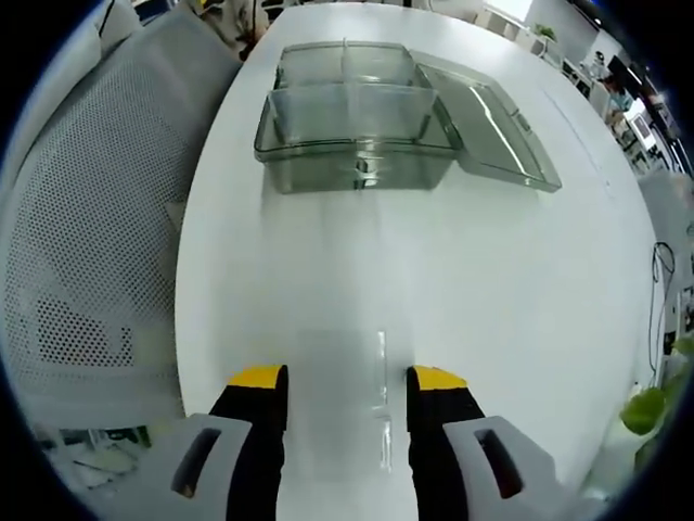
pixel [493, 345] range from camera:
12.2 centimeters
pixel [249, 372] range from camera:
9.1 centimeters
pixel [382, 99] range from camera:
12.0 centimeters
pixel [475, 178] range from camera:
15.4 centimeters
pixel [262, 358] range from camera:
12.0 centimeters
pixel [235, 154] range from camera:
15.6 centimeters
